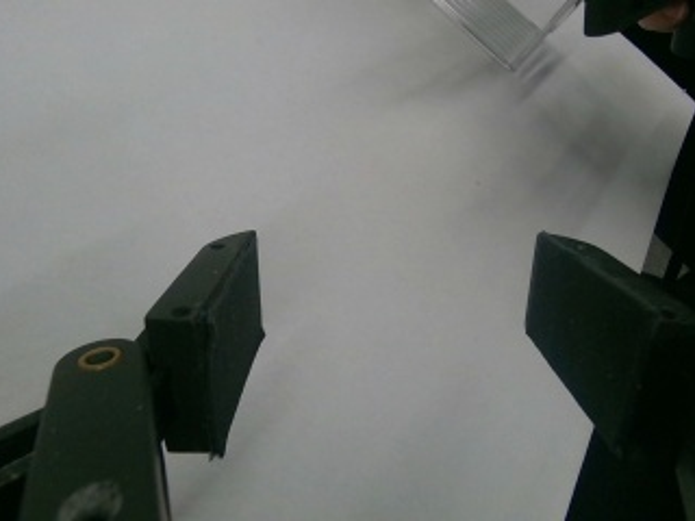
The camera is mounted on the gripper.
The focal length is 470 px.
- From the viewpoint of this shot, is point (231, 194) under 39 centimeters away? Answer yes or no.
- Yes
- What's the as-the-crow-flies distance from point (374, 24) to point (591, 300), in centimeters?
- 26.7 centimeters
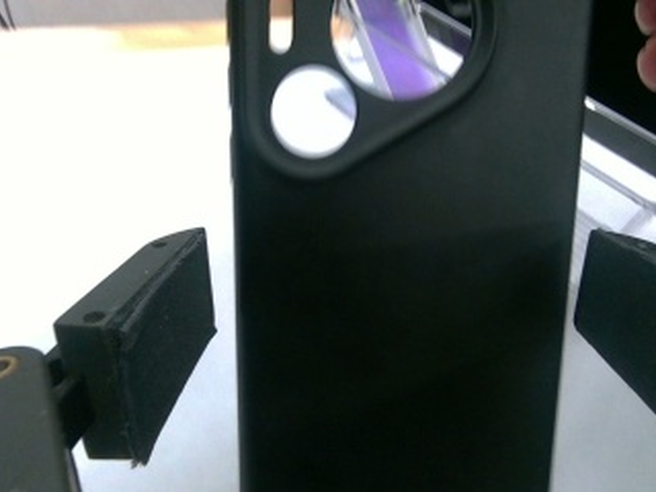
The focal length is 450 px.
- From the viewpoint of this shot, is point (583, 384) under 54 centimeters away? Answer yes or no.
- Yes
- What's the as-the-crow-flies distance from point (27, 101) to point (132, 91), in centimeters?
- 6.6 centimeters
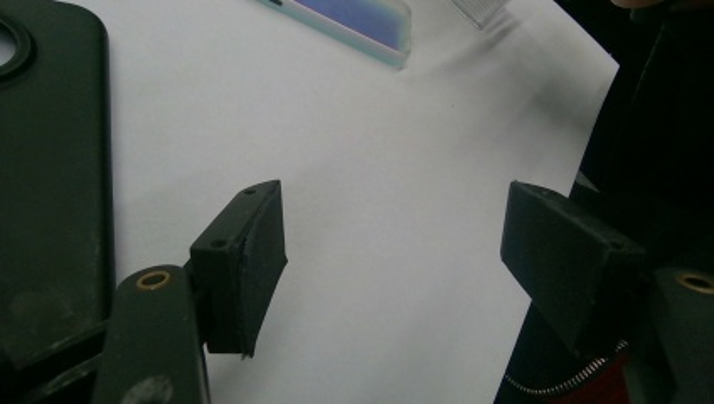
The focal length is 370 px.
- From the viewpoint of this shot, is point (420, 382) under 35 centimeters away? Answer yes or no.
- Yes
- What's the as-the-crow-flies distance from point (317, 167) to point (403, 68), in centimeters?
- 12.2 centimeters
